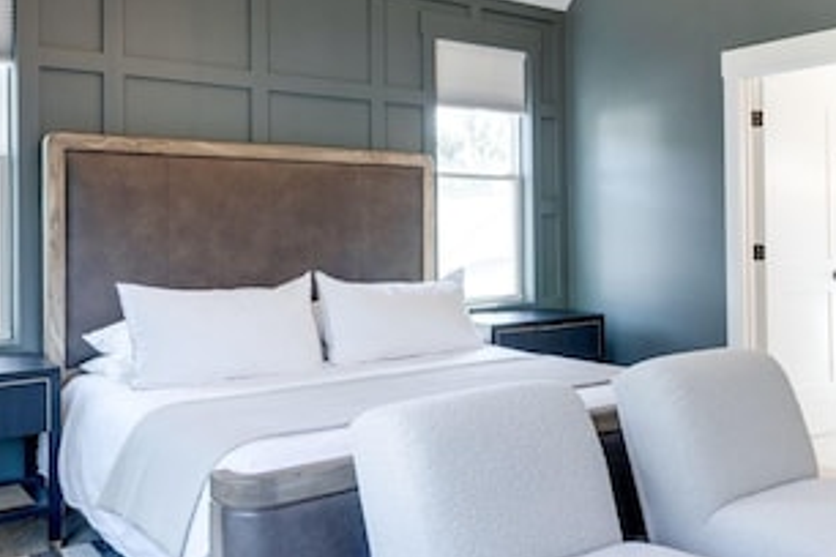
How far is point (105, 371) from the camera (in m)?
3.611
